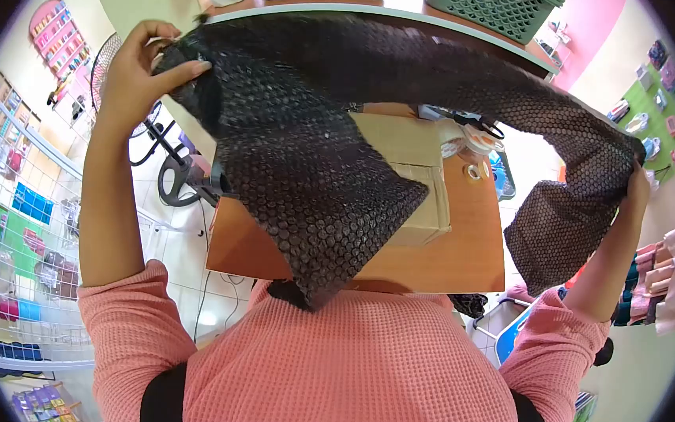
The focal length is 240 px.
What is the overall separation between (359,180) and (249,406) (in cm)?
27.4

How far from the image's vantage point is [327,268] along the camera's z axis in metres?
0.230

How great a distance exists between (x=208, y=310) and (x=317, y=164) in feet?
3.518

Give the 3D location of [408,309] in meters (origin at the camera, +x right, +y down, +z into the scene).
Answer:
(0.088, 0.121, 0.273)

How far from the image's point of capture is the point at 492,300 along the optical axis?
106.8 cm

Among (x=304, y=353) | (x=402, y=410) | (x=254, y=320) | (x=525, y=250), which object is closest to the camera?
(x=402, y=410)

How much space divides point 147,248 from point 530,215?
1445 mm

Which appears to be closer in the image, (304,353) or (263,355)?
(263,355)

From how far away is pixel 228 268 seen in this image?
40.0cm

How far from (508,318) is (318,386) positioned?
1.288m

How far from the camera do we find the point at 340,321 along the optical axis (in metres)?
0.253

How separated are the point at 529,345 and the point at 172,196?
5.314 feet

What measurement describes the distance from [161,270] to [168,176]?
4.192 ft

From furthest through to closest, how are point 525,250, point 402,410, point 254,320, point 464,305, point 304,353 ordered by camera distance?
point 464,305, point 525,250, point 254,320, point 304,353, point 402,410

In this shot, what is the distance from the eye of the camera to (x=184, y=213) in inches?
45.91

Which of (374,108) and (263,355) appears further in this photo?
(374,108)

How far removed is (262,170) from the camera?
25.3 centimetres

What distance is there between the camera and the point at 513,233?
0.511 metres

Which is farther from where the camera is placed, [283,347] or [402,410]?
[283,347]

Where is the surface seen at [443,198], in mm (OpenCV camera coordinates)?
(163, -20, 349)

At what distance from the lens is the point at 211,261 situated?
41.0cm

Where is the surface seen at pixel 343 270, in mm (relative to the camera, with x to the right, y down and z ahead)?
(6, 60, 243)

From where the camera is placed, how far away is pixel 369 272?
0.461 meters
